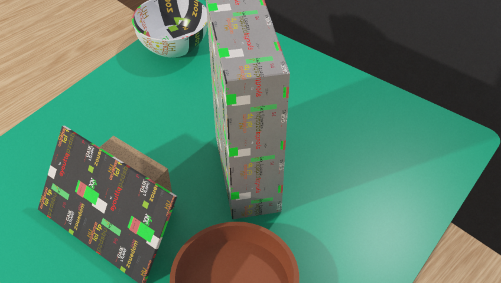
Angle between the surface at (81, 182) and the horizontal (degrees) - 53 degrees
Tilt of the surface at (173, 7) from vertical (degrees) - 17 degrees
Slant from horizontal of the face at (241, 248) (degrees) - 0 degrees
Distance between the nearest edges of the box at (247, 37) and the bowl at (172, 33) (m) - 0.12 metres
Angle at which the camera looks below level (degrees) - 48 degrees
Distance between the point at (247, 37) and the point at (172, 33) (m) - 0.28 metres
